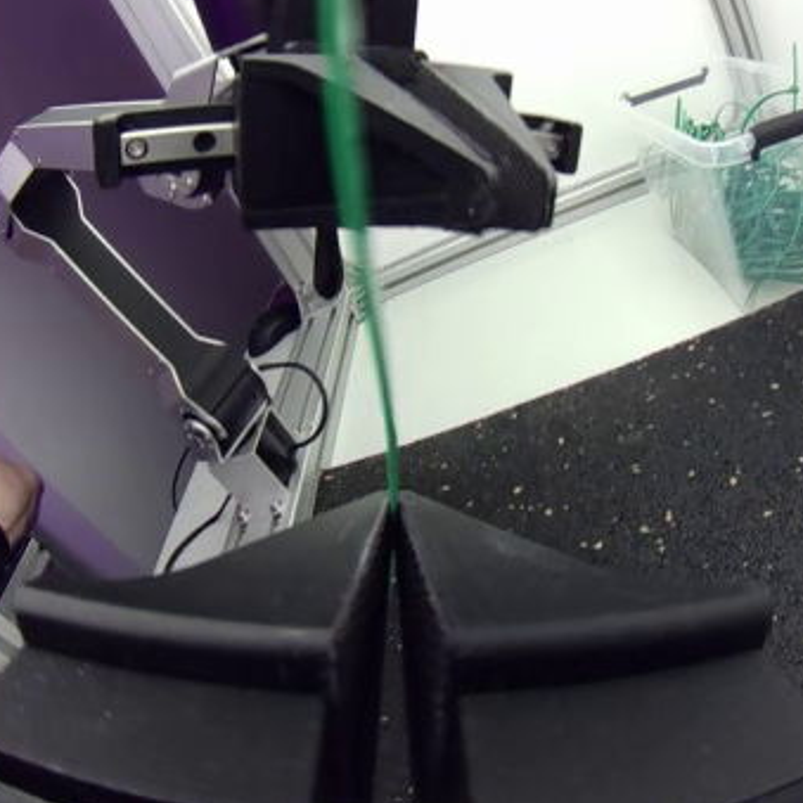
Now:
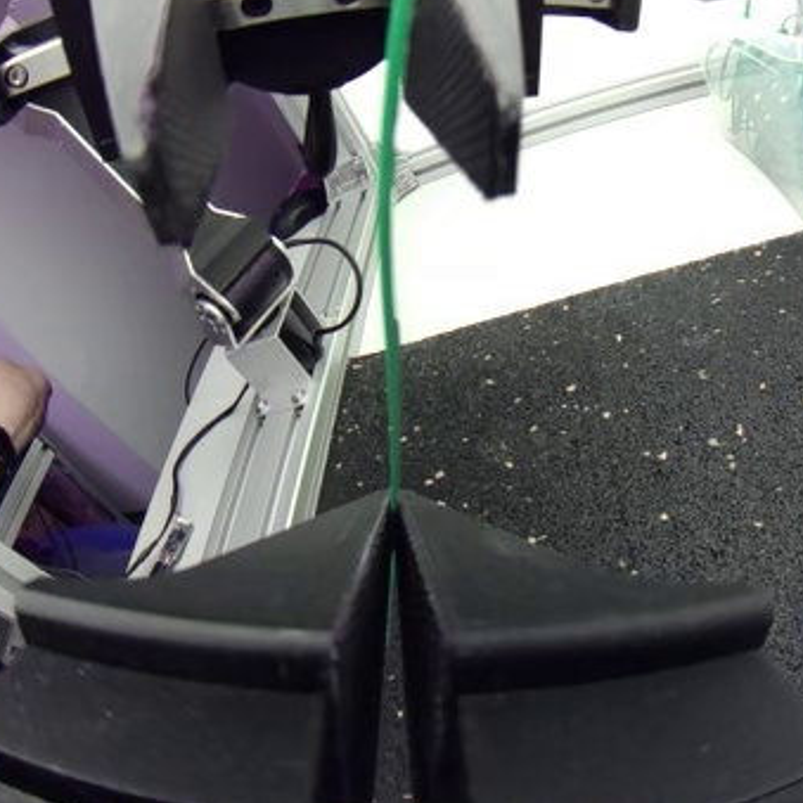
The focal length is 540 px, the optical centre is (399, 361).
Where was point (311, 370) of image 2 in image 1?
[286, 482]
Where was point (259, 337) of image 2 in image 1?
[240, 452]
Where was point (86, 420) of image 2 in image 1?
[78, 523]
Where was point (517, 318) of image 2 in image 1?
[470, 428]
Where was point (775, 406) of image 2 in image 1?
[703, 490]
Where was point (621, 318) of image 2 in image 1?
[564, 422]
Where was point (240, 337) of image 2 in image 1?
[225, 452]
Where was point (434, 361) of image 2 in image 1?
[397, 471]
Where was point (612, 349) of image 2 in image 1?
[555, 452]
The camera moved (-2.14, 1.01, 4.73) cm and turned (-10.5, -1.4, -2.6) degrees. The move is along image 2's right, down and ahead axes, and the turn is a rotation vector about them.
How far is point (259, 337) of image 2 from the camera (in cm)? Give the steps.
Match in image 1: (240, 452)
Lens distortion: small
With the camera's turn undone = (240, 452) rotated by (10.5, 1.4, 2.6) degrees = (255, 345)
Parallax in y = 345 - 337 = 8 px, too small to triangulate
Estimated depth ≈ 41.9 cm
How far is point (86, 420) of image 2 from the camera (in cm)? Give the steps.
Match in image 1: (78, 523)
Lens distortion: too large to triangulate
Estimated depth ≈ 131.9 cm
